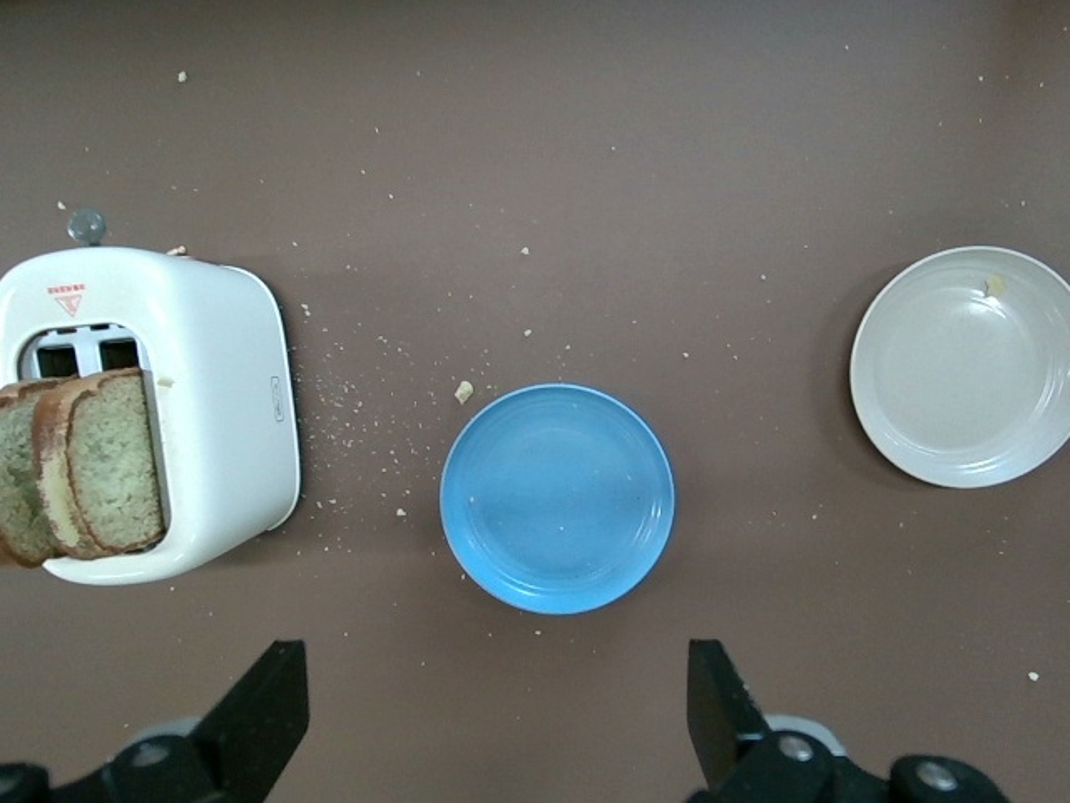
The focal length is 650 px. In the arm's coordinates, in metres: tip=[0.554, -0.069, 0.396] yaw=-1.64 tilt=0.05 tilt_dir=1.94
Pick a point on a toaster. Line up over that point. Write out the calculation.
Toaster: at (84, 310)
Where the gripper would land: (551, 430)
Gap right in the picture ≈ -0.290 m
Gap up in the picture ≈ 0.101 m
Picture right, in the arm's axes = (cos(yaw), sin(yaw)) = (cos(-1.64), sin(-1.64)) = (-0.069, -0.998)
Picture up, in the arm's axes = (-sin(yaw), cos(yaw)) = (0.998, -0.069)
Move = gap right × picture right + gap up × picture up = -0.290 × (-0.069, -0.998) + 0.101 × (0.998, -0.069) = (0.121, 0.282) m
New position = tip + move = (0.554, -0.069) + (0.121, 0.282) = (0.675, 0.213) m
Distance to move = √(0.121² + 0.282²) = 0.307 m
Lined up already (within 0.02 m)? 0.307 ≥ 0.02, so no
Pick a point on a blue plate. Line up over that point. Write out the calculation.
Blue plate: at (555, 501)
Where the gripper would land: (551, 430)
Gap right in the picture ≈ 0.003 m
Gap up in the picture ≈ -0.062 m
Picture right, in the arm's axes = (cos(yaw), sin(yaw)) = (cos(-1.64), sin(-1.64)) = (-0.069, -0.998)
Picture up, in the arm's axes = (-sin(yaw), cos(yaw)) = (0.998, -0.069)
Move = gap right × picture right + gap up × picture up = 0.003 × (-0.069, -0.998) + (-0.062) × (0.998, -0.069) = (-0.062, 0.001) m
New position = tip + move = (0.554, -0.069) + (-0.062, 0.001) = (0.492, -0.068) m
Distance to move = √((-0.062)² + 0.001²) = 0.062 m
Lined up already (within 0.02 m)? 0.062 ≥ 0.02, so no
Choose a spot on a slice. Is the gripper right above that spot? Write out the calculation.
Slice: at (94, 464)
Where the gripper would land: (551, 430)
Gap right in the picture ≈ -0.256 m
Gap up in the picture ≈ 0.011 m (measured in the arm's xy plane; from this camera angle, the point appears below the landing spot)
Picture right, in the arm's axes = (cos(yaw), sin(yaw)) = (cos(-1.64), sin(-1.64)) = (-0.069, -0.998)
Picture up, in the arm's axes = (-sin(yaw), cos(yaw)) = (0.998, -0.069)
Move = gap right × picture right + gap up × picture up = -0.256 × (-0.069, -0.998) + 0.011 × (0.998, -0.069) = (0.029, 0.255) m
New position = tip + move = (0.554, -0.069) + (0.029, 0.255) = (0.583, 0.186) m
Distance to move = √(0.029² + 0.255²) = 0.257 m
Lined up (within 0.02 m)? 0.257 ≥ 0.02, so no
